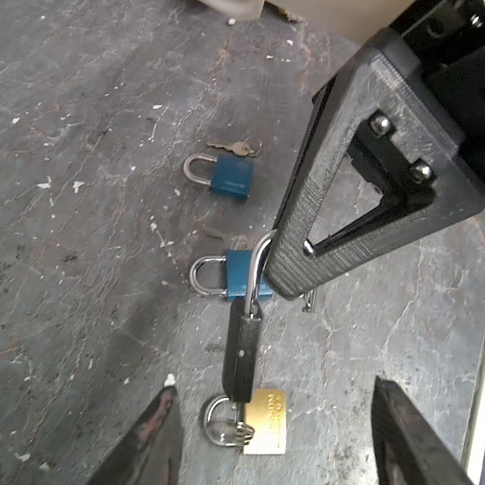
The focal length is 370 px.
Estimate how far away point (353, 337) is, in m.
0.285
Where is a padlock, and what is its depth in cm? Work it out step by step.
Location: (234, 169)
Endpoints: (183, 163), (251, 181)
Size in pixels = √((251 − 183)² + (181 − 163)²) = 70 px
Actual size ≈ 6.5 cm
Depth = focal length × actual size ÷ size in pixels = 370 × 6.5 ÷ 70 = 34.4 cm
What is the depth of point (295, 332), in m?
0.278
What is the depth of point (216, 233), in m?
0.307
